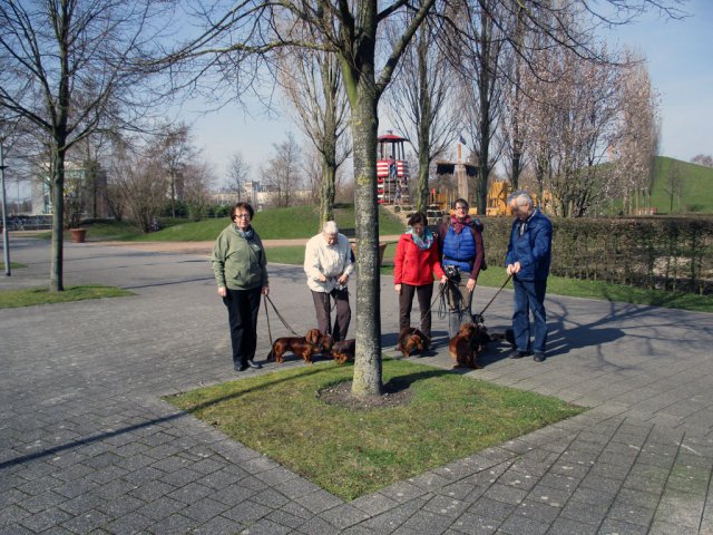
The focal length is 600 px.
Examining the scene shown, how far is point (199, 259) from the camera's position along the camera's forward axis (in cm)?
2419

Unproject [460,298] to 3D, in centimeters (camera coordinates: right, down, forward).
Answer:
(132, 39, 755)

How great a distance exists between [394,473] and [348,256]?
3.80 meters

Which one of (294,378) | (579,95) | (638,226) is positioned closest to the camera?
(294,378)

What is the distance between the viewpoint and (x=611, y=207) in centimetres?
2961

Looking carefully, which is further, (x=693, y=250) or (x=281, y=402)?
(x=693, y=250)

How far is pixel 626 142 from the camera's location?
20.0 metres

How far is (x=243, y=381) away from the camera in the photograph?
6.21 meters

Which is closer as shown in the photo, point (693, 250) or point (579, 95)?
point (693, 250)

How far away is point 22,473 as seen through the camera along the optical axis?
4121 mm

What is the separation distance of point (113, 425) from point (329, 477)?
7.11 feet

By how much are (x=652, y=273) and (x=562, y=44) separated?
27.9 ft

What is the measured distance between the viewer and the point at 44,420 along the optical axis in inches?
204

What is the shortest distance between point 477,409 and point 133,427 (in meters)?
2.93

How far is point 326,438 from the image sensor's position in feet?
15.1

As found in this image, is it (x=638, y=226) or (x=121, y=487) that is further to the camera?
(x=638, y=226)

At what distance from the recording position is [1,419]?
5203mm

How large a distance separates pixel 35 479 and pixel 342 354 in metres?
3.53

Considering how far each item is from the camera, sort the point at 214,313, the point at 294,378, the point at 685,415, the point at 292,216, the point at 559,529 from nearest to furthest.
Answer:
the point at 559,529 → the point at 685,415 → the point at 294,378 → the point at 214,313 → the point at 292,216

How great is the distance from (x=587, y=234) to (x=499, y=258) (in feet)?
11.1

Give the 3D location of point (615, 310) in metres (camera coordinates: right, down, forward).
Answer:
(4.57, 0.76, 10.52)

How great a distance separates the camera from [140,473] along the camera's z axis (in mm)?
4102

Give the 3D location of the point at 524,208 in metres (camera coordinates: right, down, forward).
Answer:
(1.95, -0.68, 6.93)
